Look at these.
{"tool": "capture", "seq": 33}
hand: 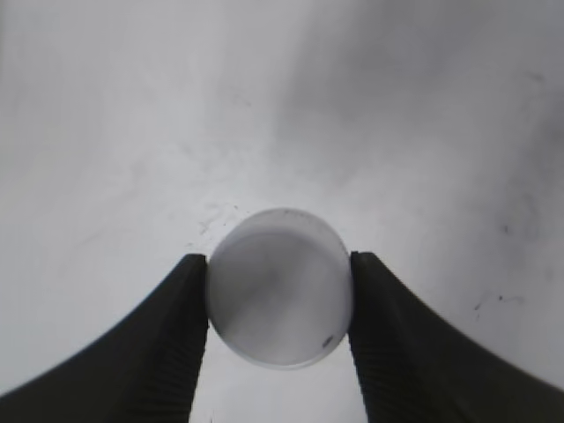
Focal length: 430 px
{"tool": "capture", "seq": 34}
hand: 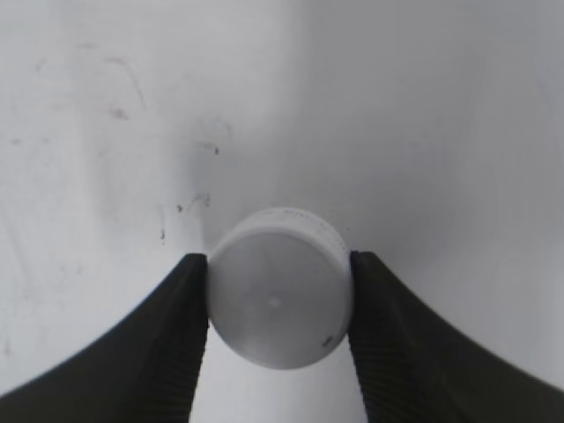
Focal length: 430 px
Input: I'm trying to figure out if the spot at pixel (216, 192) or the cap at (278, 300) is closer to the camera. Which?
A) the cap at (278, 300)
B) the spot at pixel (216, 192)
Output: A) the cap at (278, 300)
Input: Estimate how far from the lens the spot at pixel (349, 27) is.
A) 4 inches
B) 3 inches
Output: A) 4 inches
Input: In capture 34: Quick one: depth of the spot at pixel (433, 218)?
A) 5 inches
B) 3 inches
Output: A) 5 inches
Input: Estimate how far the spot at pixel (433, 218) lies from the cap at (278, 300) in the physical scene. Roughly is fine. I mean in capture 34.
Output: 2 inches
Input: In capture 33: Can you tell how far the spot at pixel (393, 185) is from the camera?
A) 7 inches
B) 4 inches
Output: A) 7 inches
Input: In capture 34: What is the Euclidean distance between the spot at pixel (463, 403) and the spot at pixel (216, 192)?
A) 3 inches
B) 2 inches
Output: A) 3 inches
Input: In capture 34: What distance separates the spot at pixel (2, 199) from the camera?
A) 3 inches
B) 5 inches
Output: B) 5 inches
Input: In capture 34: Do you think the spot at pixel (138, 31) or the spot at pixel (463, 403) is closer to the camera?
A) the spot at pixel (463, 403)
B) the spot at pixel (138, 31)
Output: A) the spot at pixel (463, 403)
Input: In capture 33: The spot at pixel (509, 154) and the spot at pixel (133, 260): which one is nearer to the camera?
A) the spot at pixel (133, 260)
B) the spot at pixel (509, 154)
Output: B) the spot at pixel (509, 154)
